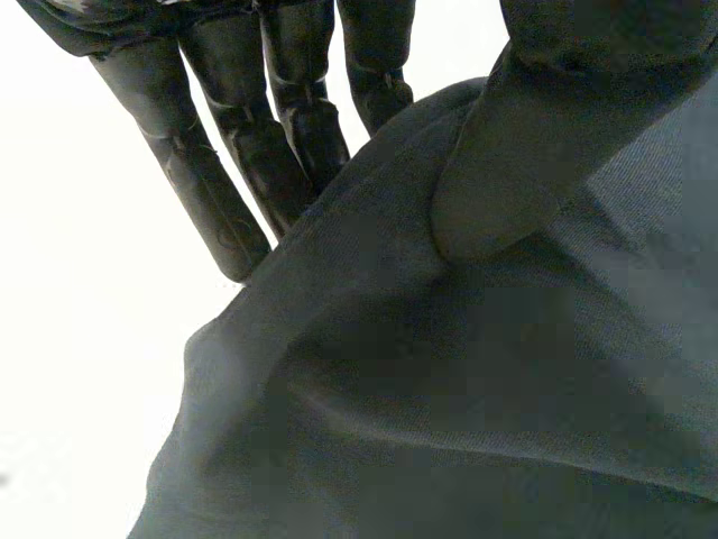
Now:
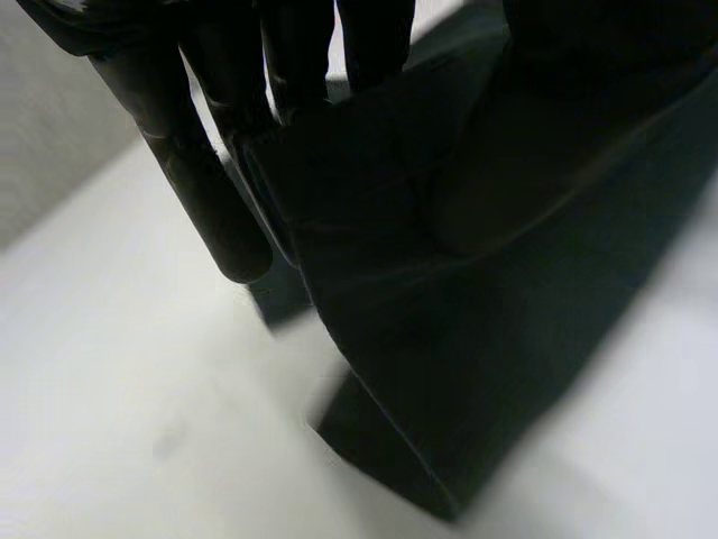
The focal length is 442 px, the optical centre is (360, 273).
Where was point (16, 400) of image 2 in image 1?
out of view
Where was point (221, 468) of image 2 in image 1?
out of view
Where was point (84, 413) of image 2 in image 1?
out of view
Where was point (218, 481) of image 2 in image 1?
out of view
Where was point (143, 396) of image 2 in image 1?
out of view
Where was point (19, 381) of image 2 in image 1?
out of view
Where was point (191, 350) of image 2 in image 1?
out of view
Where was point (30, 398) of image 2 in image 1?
out of view
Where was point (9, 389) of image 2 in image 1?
out of view
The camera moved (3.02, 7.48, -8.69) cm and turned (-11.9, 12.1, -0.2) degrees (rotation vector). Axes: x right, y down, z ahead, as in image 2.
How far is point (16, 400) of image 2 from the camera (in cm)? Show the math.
In image 1: out of view, so can't triangulate
Depth by eye: about 43.2 cm
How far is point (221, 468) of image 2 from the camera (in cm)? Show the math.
In image 1: out of view, so can't triangulate
Depth by eye: about 32.4 cm
